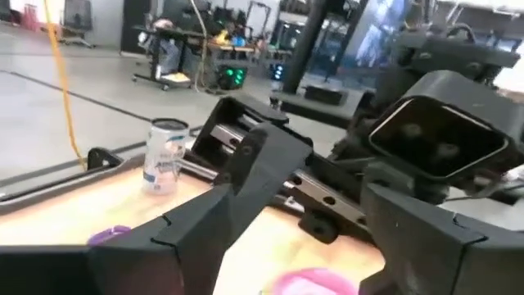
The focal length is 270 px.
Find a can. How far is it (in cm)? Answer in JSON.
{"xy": [169, 129], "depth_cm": 40.8}
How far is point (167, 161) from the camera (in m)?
0.417
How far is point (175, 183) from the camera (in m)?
0.462
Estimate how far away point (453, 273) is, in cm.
6.0
